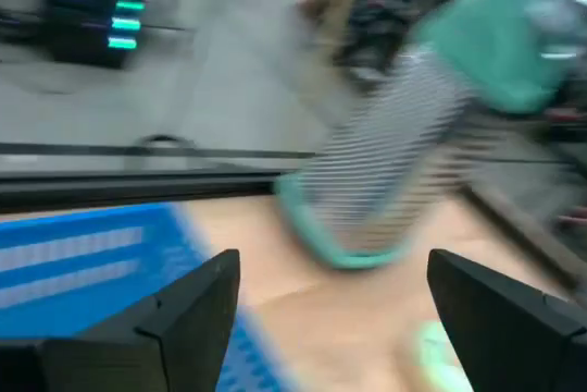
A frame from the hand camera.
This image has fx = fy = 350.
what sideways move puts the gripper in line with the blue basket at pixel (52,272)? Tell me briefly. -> 14.4cm to the left, approximately.
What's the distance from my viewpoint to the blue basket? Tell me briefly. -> Around 18.8cm.
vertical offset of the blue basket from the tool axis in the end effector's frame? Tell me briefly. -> It's 4.6cm down.
